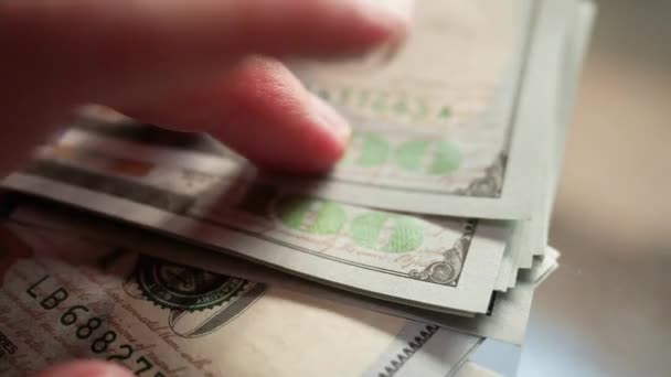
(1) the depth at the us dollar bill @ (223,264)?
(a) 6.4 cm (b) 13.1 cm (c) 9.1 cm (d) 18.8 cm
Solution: b
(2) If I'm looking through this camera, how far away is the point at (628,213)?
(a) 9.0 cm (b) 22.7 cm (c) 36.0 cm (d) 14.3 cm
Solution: d
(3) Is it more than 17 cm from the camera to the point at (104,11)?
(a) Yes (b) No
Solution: b
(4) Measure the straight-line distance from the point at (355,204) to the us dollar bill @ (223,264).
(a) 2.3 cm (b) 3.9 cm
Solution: a
